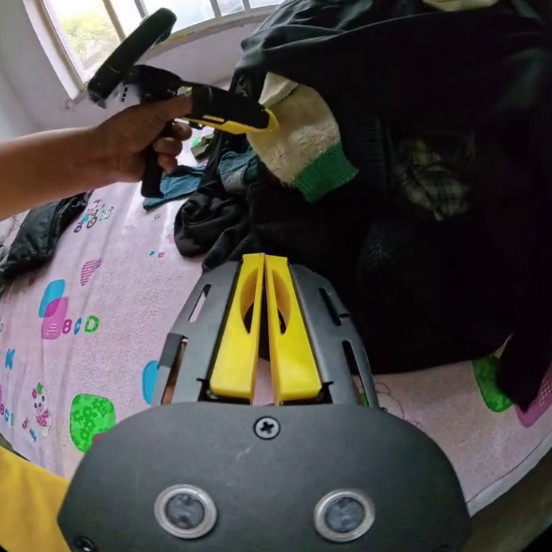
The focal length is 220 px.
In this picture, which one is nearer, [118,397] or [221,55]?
[118,397]

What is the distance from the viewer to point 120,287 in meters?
0.427

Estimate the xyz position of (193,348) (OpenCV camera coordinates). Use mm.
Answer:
(-27, 24, 69)

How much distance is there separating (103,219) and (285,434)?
0.820 m

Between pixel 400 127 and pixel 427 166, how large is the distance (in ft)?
0.231

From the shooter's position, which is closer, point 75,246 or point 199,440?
point 199,440

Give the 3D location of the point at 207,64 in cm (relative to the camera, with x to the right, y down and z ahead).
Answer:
(-50.4, -159.5, 117.3)

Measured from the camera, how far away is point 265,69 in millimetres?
241

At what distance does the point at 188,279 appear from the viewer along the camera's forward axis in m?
0.408

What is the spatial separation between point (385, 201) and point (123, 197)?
0.775m

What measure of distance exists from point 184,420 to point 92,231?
79.6cm

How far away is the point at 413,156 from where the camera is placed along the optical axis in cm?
27.8

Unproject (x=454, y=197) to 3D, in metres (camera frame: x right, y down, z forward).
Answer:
(0.266, -0.107, 0.258)

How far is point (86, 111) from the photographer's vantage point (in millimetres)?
1140

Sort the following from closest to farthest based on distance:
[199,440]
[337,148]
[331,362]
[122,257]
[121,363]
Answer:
[199,440] → [331,362] → [337,148] → [121,363] → [122,257]

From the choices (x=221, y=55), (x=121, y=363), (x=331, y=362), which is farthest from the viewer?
(x=221, y=55)

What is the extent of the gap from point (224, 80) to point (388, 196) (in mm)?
1842

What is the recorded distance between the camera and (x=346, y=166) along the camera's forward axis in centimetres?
25.1

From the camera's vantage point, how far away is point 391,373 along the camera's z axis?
274 mm

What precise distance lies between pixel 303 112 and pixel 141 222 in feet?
1.652

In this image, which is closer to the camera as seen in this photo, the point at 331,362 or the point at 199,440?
the point at 199,440

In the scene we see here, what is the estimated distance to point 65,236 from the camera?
598 millimetres

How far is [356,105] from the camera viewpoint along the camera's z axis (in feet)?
0.747
